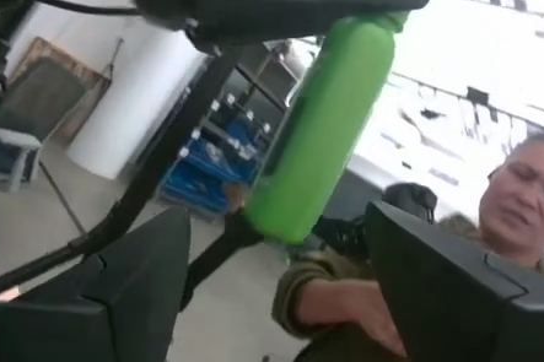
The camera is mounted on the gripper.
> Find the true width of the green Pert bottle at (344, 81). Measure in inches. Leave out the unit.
1.0
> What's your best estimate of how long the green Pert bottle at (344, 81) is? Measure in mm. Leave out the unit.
84
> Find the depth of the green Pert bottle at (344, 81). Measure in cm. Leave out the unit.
13.3
